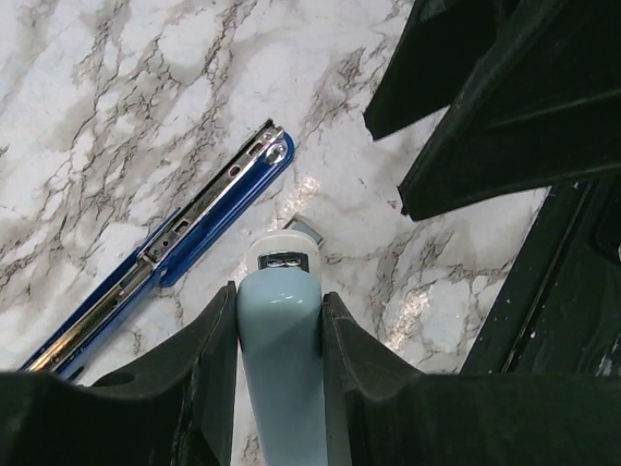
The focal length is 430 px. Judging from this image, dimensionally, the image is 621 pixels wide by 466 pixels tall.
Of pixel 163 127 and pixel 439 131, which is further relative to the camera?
pixel 163 127

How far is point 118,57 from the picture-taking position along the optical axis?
0.356 metres

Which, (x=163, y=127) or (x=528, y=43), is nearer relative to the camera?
(x=528, y=43)

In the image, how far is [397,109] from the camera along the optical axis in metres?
0.195

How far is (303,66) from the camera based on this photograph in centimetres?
38.0

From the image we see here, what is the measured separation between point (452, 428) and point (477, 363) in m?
0.319

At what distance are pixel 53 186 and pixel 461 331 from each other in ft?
1.066

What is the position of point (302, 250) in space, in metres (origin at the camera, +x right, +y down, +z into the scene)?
(-0.003, 0.007, 0.166)

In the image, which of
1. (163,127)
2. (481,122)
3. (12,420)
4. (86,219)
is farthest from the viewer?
(163,127)

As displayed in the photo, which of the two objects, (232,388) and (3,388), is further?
(232,388)

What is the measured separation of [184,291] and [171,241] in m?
0.040

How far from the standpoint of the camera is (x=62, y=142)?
1.068ft

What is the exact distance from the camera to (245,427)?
280 mm

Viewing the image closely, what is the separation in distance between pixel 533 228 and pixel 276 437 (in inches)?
11.69

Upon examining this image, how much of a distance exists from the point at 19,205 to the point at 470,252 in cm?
34.6

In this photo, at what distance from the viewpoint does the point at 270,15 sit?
15.45 inches

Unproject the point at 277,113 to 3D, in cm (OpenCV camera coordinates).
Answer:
(-2.8, -10.0, 36.0)

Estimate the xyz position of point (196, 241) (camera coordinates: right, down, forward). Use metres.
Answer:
(-0.081, 0.006, 0.303)

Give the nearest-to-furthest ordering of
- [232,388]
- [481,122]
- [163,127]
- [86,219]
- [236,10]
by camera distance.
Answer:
[232,388] < [481,122] < [86,219] < [163,127] < [236,10]

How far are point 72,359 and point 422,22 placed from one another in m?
0.264

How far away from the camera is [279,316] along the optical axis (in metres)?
0.130

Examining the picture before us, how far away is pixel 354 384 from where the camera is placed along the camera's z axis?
6.8 centimetres

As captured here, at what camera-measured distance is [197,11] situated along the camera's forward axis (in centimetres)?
38.3
